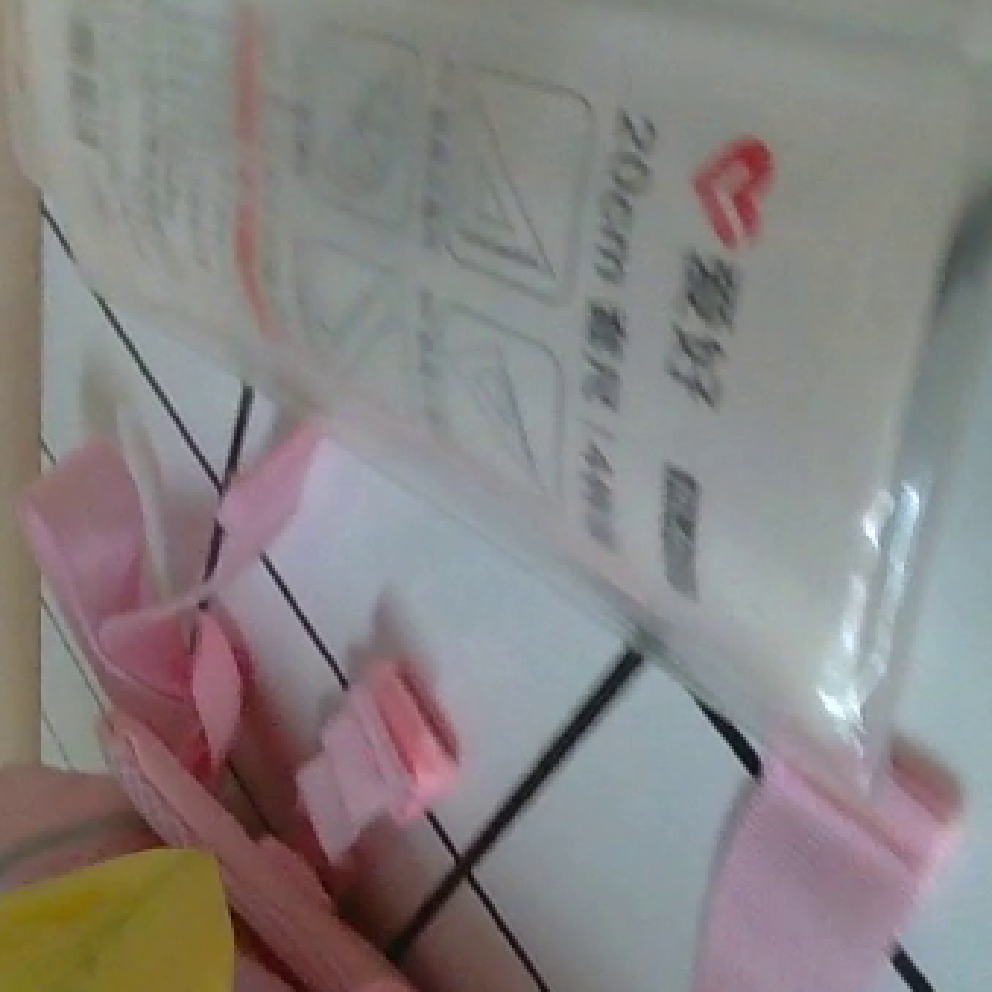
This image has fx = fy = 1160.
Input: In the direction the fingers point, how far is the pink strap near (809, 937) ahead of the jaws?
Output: 1.7in
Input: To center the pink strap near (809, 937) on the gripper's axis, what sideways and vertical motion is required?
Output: right: 0.9in / down: 2.1in
